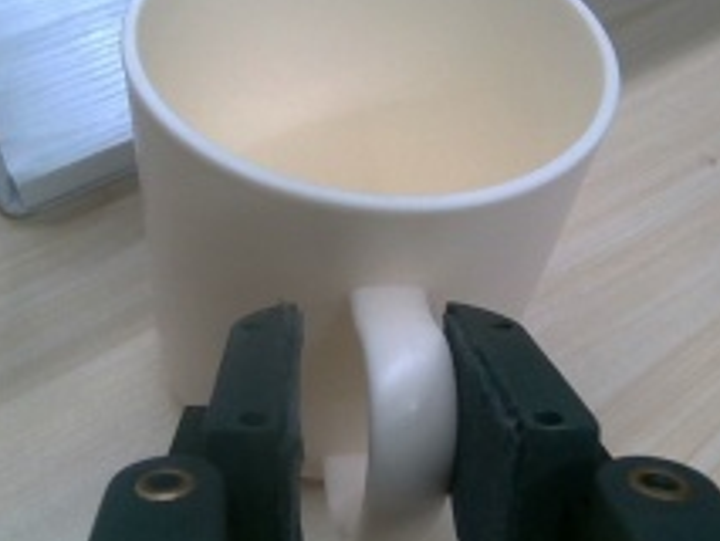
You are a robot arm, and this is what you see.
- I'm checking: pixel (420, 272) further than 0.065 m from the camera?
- yes
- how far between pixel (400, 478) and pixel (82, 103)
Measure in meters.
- approximately 0.174 m
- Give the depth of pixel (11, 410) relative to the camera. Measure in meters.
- approximately 0.169 m
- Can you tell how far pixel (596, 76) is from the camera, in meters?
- approximately 0.130 m
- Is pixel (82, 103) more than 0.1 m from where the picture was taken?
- yes
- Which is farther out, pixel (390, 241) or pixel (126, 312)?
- pixel (126, 312)
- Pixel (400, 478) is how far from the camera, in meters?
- approximately 0.090 m
